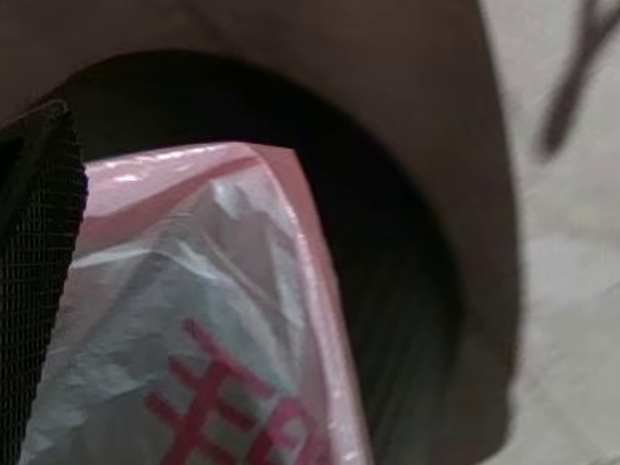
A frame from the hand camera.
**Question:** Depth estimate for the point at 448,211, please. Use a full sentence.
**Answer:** The point at 448,211 has a depth from the camera of 37.1 centimetres.

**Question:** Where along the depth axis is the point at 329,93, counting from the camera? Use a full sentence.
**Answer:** The camera is separated from the point at 329,93 by 36.7 centimetres.

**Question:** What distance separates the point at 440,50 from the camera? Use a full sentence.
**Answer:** Judging by eye, the point at 440,50 is 33.7 centimetres from the camera.

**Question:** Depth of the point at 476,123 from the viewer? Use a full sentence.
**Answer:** The image puts the point at 476,123 at a depth of 34.7 centimetres.

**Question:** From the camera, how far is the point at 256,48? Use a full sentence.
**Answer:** Along the camera's viewing axis, the point at 256,48 is 36.8 centimetres out.

